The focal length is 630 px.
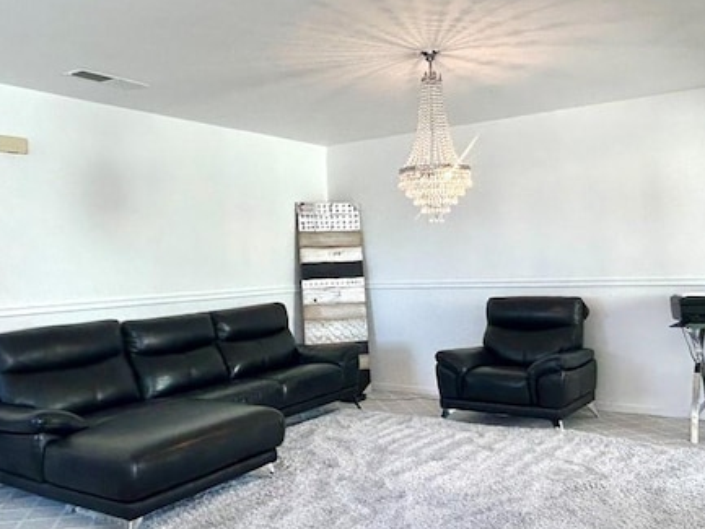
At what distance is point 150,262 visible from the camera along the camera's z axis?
16.4 ft

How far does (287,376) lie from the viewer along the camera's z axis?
4746mm

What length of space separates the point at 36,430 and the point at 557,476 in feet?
8.91

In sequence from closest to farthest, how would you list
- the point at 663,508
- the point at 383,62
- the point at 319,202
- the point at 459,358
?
1. the point at 663,508
2. the point at 383,62
3. the point at 459,358
4. the point at 319,202

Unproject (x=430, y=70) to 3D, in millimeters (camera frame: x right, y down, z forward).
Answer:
(465, -1151, 3687)

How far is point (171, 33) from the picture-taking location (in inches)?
126

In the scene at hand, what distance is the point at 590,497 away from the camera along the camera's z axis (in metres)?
3.19

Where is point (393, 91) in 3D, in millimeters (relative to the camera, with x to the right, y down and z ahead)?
(290, -1224, 4422)

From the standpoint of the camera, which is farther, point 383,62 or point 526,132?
point 526,132

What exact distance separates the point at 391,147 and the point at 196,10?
3.39 metres

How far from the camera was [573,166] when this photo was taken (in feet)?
16.9

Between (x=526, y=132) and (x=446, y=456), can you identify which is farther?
(x=526, y=132)

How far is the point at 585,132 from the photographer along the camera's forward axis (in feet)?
16.6

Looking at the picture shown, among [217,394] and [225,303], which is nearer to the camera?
[217,394]

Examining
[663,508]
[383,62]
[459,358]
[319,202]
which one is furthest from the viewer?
[319,202]

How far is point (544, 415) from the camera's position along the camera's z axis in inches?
171

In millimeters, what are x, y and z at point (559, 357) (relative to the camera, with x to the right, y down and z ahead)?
(1430, 639, 4334)

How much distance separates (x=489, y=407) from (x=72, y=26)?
352 cm

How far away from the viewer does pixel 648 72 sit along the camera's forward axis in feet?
13.4

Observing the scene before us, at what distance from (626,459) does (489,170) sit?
9.07ft

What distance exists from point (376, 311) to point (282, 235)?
121cm

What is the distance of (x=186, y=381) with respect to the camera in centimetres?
452

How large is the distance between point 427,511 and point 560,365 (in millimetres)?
1657
